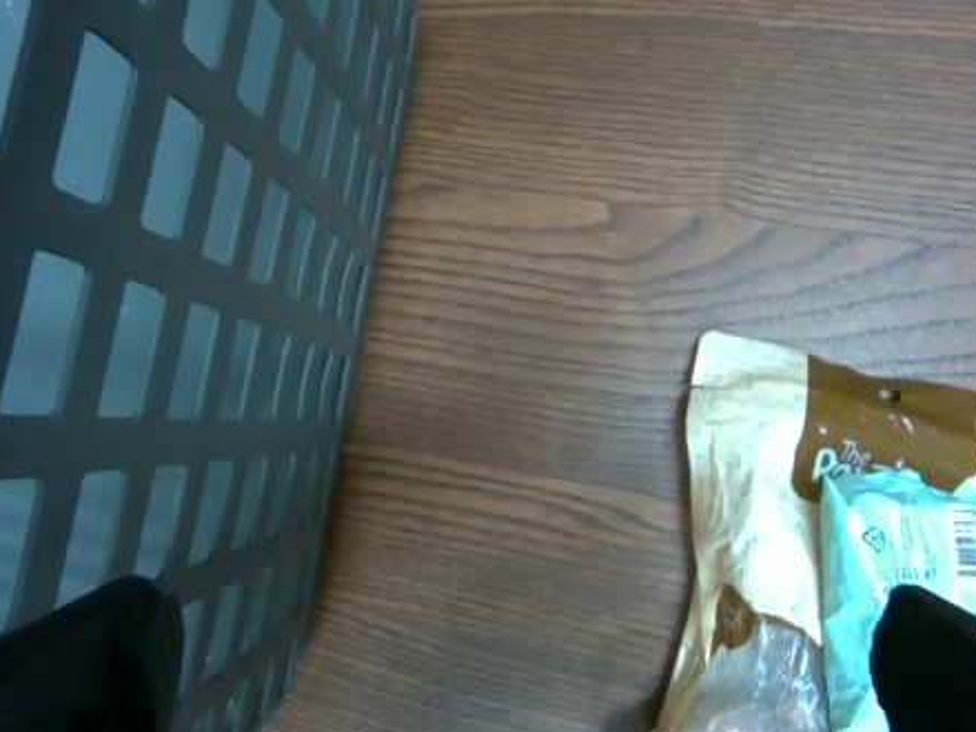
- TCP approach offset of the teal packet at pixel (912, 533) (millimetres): 126
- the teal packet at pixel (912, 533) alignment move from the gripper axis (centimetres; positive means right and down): 13.8, 8.8
